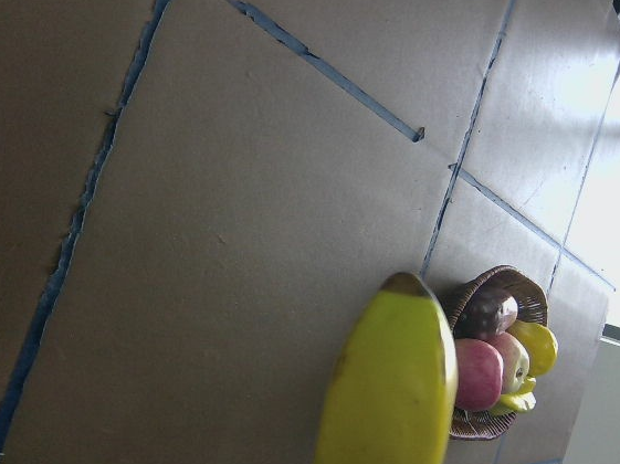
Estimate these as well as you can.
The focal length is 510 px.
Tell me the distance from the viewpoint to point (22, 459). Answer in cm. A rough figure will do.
Approximately 32 centimeters.

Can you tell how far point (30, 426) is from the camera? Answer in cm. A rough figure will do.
Approximately 32 centimeters.

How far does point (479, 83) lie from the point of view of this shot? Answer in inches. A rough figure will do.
Approximately 24 inches.

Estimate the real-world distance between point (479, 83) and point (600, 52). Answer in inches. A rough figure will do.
Approximately 15 inches.

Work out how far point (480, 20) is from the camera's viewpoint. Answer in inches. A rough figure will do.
Approximately 23 inches.

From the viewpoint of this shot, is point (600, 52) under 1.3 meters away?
Yep.

